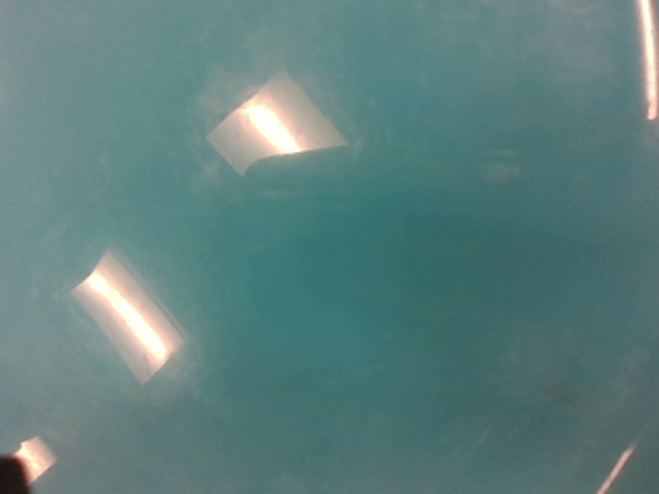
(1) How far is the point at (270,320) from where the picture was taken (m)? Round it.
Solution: 0.09 m
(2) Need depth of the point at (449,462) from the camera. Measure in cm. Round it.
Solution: 8 cm
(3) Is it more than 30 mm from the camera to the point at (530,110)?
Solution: Yes
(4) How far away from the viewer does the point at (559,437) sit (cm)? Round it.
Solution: 8 cm
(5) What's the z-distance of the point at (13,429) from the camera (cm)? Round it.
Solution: 11 cm
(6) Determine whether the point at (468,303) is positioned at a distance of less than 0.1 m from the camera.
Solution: Yes
